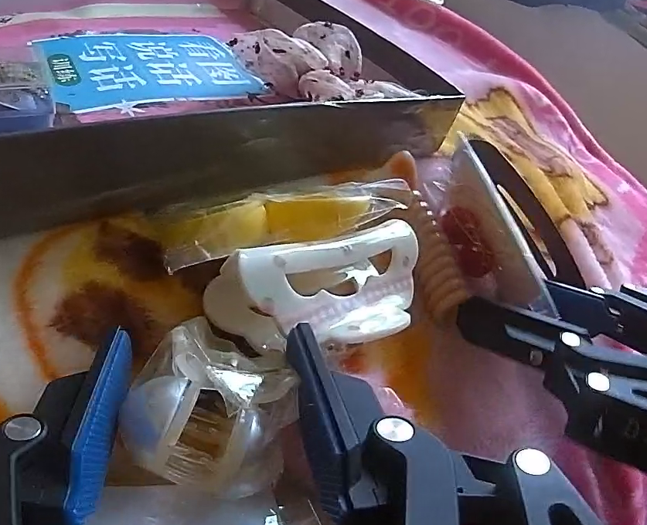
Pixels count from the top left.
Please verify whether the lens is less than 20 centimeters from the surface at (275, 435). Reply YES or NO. YES.
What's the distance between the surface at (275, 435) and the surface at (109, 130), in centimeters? 9.6 centimeters.
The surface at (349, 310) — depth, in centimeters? 14.2 centimeters.
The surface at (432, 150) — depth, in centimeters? 26.8 centimeters.
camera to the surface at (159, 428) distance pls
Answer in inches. 3.8 inches.
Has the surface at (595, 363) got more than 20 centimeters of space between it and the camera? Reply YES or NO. NO.
